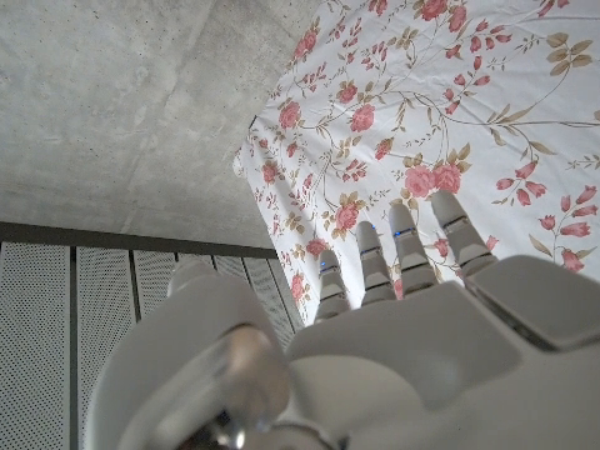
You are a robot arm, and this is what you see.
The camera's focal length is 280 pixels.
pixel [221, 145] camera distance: 116.4 cm
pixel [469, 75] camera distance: 47.8 cm
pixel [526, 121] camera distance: 40.5 cm
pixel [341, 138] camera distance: 66.2 cm
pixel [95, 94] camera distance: 86.1 cm
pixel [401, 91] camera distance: 56.8 cm
